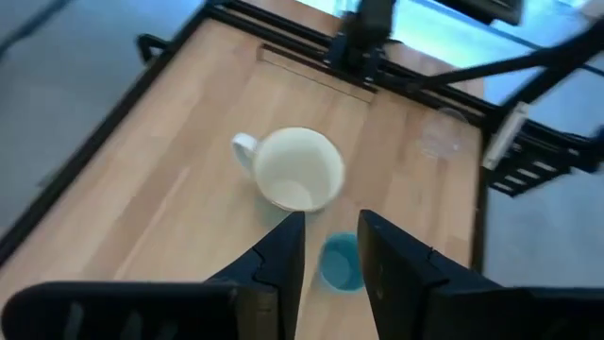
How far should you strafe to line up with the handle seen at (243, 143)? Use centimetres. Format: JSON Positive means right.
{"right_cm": -7.8}
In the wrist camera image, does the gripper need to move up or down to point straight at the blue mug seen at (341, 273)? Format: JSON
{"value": "down"}
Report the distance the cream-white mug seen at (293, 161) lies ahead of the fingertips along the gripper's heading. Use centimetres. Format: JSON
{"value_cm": 19.6}
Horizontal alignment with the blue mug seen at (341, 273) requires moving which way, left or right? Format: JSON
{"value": "right"}
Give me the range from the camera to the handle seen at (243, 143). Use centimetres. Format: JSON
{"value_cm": 33.8}
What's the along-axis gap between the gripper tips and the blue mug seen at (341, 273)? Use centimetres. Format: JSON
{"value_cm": 29.2}
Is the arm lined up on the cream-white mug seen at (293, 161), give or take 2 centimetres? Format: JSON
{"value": false}
